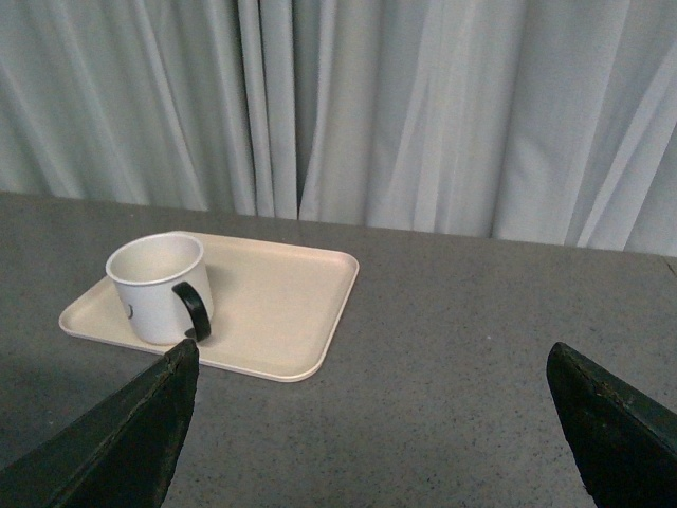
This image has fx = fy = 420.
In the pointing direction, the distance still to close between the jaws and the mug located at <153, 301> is 25.1 cm.
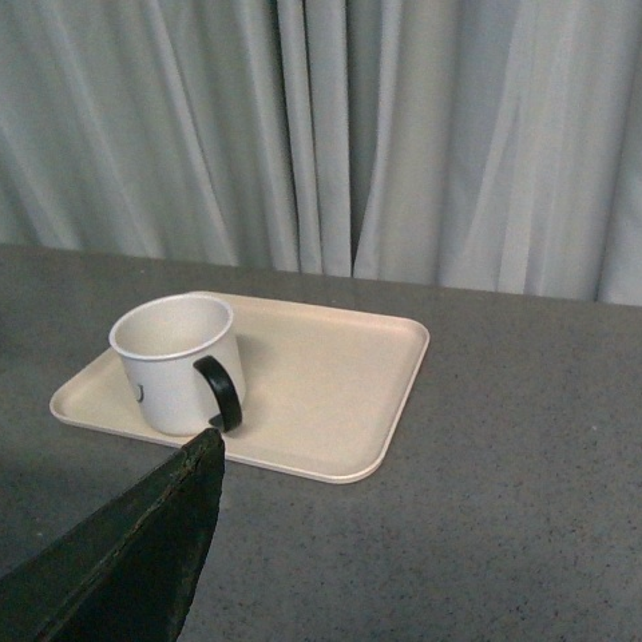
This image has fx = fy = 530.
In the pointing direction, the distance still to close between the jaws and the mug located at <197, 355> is 25.5 cm.
